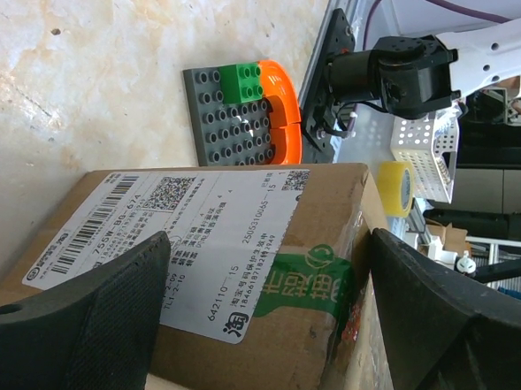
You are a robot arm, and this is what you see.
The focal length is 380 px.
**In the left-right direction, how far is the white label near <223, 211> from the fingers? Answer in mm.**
left: 19

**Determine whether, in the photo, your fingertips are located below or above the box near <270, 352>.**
above

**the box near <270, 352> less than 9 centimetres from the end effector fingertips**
yes

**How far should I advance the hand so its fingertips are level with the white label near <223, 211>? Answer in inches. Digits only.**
0.5

